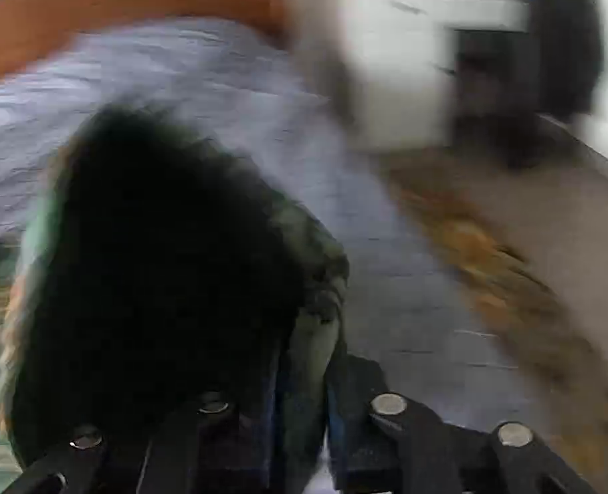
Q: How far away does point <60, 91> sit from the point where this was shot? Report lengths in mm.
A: 1260
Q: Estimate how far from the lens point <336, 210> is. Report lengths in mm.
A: 547
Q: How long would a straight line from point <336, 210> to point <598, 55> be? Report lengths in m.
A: 1.577
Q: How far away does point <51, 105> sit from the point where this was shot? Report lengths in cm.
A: 124.0
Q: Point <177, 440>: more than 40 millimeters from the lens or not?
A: yes
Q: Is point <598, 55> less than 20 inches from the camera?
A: no
